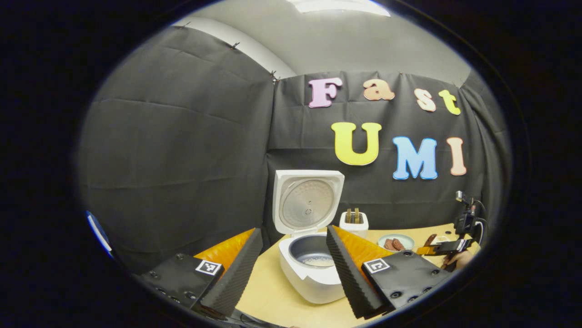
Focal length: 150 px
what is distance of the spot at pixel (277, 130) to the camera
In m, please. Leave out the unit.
1.160

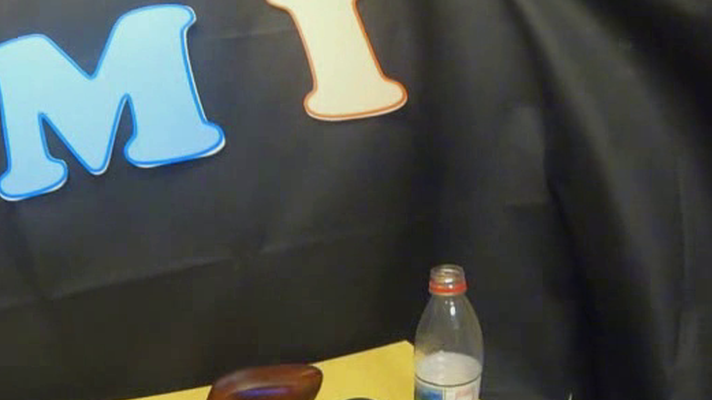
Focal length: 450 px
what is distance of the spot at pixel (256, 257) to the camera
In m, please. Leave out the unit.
0.625

